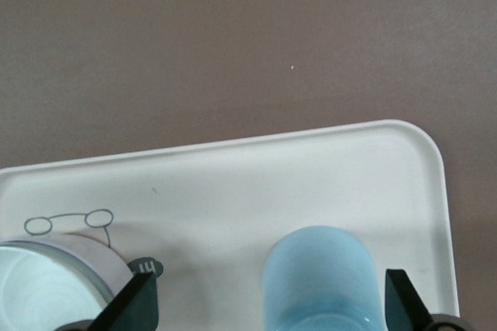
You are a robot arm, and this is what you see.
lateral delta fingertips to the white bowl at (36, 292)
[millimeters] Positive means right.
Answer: -151
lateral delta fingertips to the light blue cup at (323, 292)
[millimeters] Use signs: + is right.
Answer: 22
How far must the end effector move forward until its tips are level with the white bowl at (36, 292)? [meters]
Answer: 0.068
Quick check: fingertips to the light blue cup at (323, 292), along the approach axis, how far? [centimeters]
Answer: 0.5
